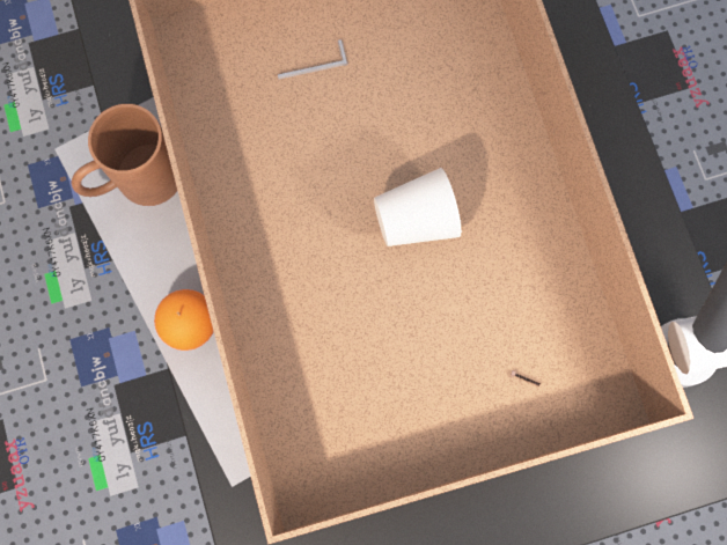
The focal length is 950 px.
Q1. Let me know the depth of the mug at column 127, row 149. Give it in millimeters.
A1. 1039 mm

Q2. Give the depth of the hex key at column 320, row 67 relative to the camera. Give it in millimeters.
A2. 1064 mm

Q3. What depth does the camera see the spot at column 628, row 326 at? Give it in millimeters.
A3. 959 mm

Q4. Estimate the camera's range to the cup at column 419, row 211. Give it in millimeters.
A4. 960 mm

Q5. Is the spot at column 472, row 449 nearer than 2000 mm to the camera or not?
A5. yes

